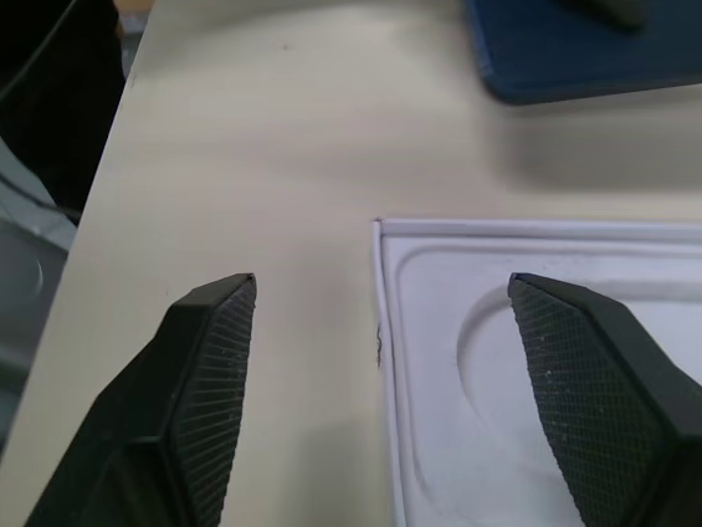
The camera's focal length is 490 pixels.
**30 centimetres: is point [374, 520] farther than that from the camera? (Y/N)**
N

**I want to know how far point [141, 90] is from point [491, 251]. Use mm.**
167 millimetres

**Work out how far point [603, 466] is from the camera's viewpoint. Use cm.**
6.9 centimetres

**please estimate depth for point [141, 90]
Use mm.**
216 millimetres

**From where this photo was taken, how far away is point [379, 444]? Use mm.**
134 millimetres

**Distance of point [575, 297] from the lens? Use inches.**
3.2 inches

